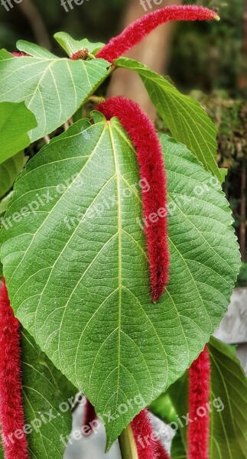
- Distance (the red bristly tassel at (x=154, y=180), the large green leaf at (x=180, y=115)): 0.11 m
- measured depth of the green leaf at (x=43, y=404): 0.60 m
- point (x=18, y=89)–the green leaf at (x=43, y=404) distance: 0.21 m
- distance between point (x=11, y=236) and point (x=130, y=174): 0.09 m
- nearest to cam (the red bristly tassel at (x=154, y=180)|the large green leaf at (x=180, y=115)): the red bristly tassel
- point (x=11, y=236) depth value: 0.55 m
